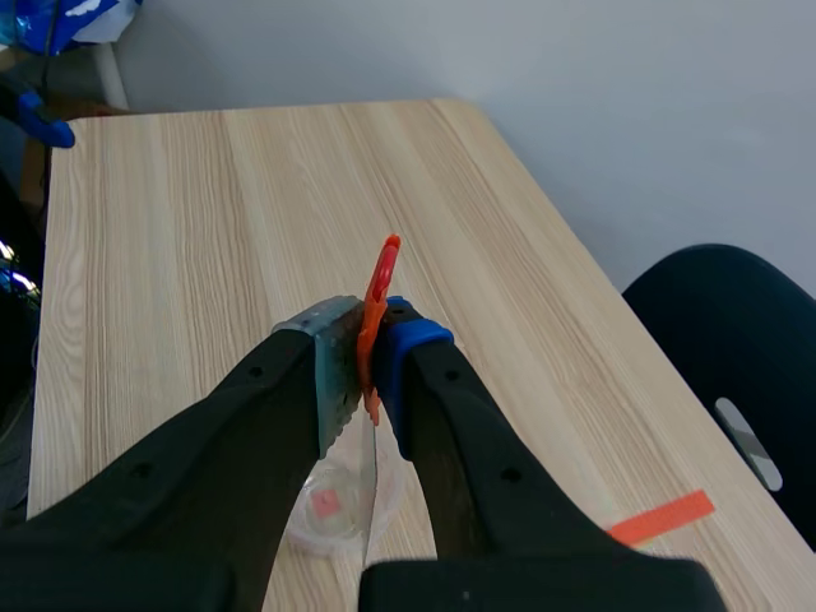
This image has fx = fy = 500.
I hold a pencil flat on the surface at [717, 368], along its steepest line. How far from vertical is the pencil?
9°

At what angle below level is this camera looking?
52°

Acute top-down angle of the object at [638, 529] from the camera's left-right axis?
19°

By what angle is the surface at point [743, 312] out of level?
61°

